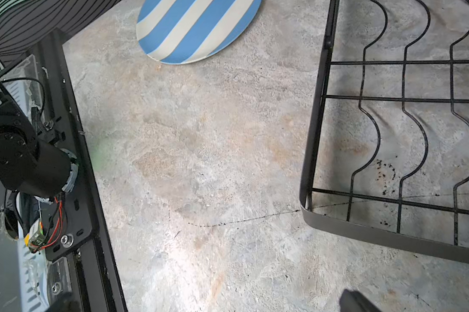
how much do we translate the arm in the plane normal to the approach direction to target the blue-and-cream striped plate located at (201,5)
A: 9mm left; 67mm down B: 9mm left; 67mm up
B

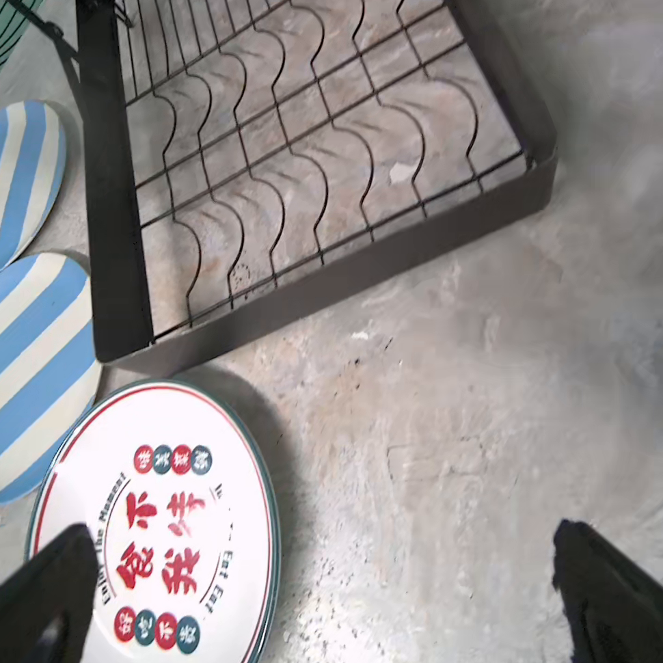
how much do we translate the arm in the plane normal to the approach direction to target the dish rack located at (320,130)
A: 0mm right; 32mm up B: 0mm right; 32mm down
A

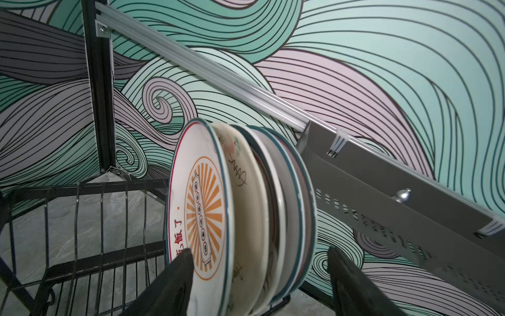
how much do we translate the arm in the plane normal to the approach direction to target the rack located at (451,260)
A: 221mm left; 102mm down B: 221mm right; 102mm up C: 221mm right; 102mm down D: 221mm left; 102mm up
C

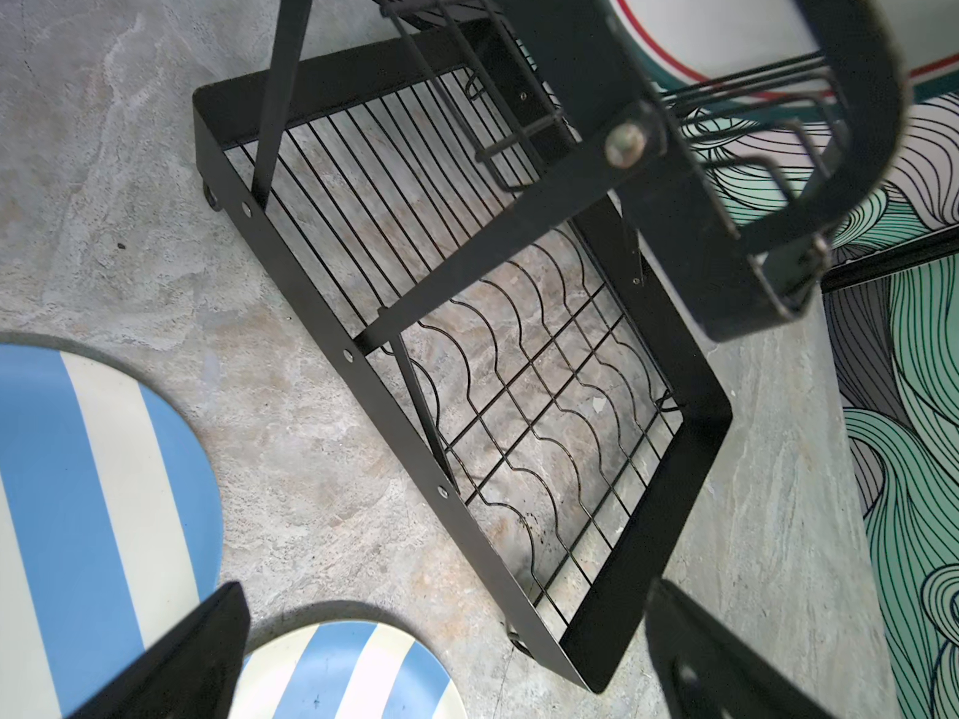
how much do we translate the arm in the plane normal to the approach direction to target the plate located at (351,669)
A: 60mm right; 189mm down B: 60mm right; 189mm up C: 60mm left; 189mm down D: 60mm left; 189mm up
C

